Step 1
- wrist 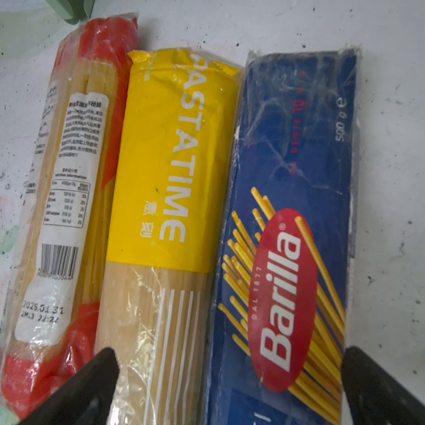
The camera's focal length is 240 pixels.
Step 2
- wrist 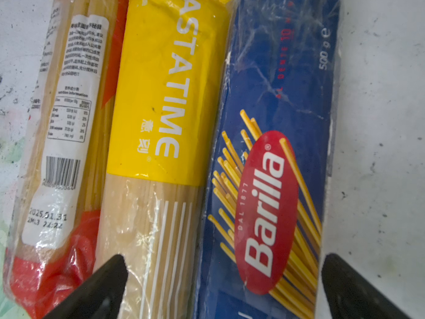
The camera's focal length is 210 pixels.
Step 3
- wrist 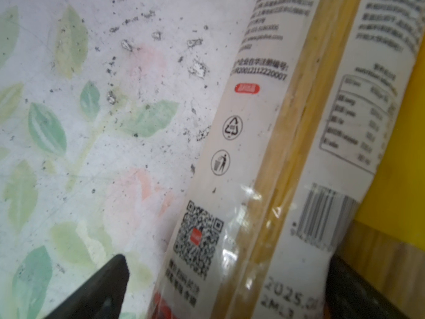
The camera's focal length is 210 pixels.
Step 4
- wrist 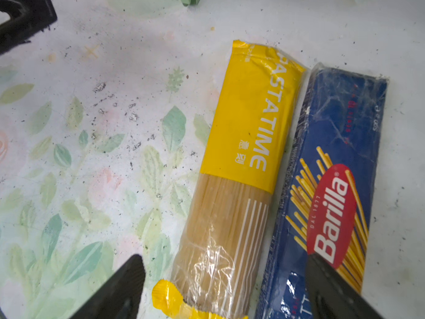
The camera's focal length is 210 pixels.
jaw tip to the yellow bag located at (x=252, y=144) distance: 4.6 inches
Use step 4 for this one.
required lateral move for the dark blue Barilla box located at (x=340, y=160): right
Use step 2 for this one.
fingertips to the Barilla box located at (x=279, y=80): 1.3 inches to the right, 2.6 inches up and 2.3 inches forward
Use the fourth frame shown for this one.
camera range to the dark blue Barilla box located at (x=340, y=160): 6.9 inches
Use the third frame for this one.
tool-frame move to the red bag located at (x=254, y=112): 0.6 inches to the right, 2.3 inches up and 1.0 inches forward
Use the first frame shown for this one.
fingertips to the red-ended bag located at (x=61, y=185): 6.0 inches
